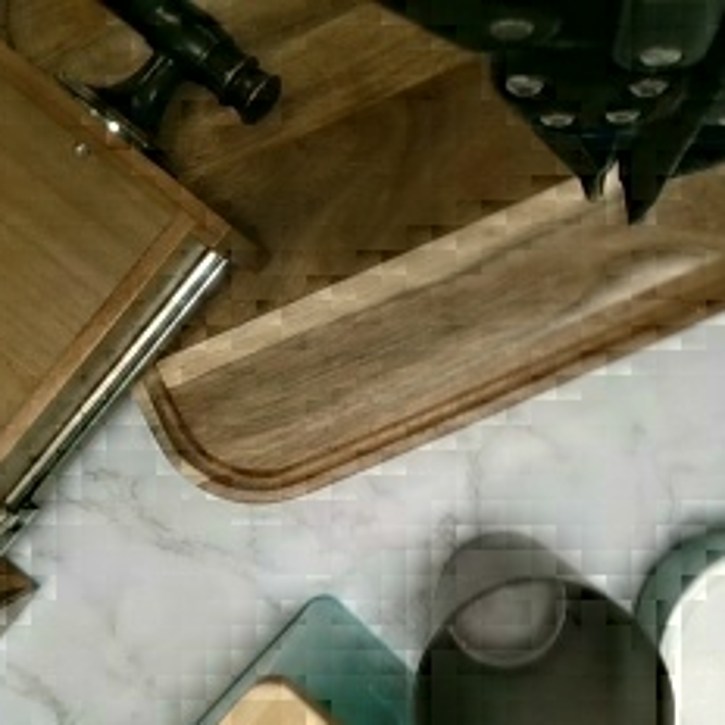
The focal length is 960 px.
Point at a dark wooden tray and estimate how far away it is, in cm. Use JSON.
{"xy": [507, 329], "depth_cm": 48.3}
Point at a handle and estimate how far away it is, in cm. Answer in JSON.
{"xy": [192, 54], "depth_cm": 40.8}
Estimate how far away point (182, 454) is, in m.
0.48
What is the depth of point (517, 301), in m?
0.48
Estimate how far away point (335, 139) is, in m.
0.48
